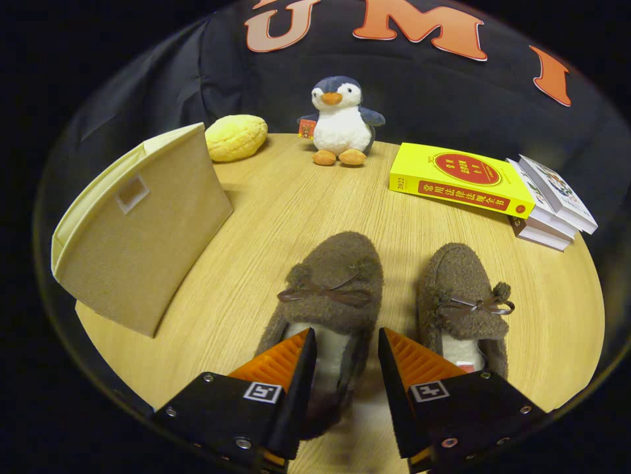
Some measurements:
The distance between the lens and the yellow cushion at column 238, row 137 is 41.8 centimeters.
As the crow flies, the plush penguin at column 342, row 122 to the yellow book at column 461, row 179 is 25.1 centimeters.
The plush penguin at column 342, row 122 has a depth from the camera of 35.9 centimeters.
The round wooden table at column 264, row 216 appears at a camera distance of 33.7 centimeters.
